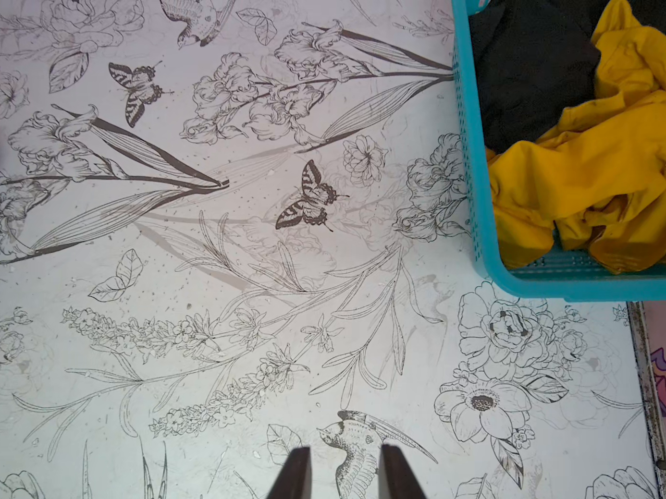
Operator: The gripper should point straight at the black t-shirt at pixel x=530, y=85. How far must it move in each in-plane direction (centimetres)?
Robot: Right by 17.8 centimetres, up by 10.7 centimetres
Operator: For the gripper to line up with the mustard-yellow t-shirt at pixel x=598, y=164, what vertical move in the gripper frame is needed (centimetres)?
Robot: Up by 4.9 centimetres
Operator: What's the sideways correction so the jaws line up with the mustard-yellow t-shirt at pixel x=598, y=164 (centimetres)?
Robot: Right by 21.3 centimetres
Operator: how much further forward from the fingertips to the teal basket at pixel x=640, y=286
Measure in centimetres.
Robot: 16.9 centimetres
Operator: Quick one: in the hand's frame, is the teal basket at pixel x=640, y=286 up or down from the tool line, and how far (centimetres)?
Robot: Down by 3.0 centimetres
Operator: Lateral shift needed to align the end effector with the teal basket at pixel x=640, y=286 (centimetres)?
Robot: Right by 23.4 centimetres
